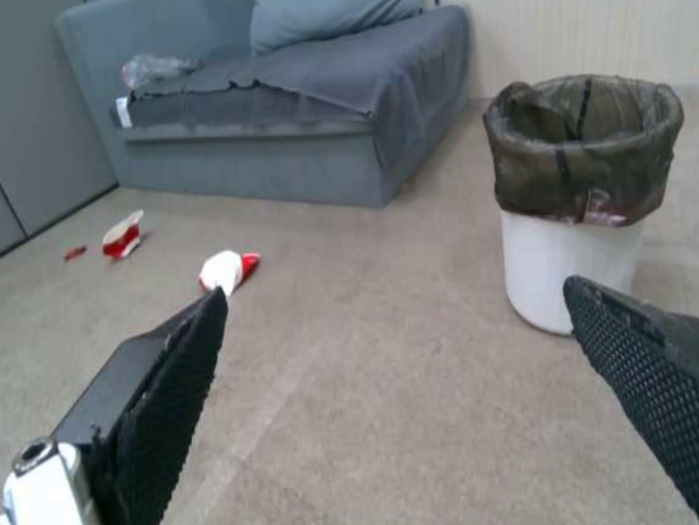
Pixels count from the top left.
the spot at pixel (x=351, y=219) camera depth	110 centimeters.
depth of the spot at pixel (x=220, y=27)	198 centimeters.
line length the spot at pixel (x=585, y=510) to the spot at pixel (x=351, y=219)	78 centimeters.
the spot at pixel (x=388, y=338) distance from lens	70 centimeters.
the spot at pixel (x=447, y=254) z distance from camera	87 centimeters.
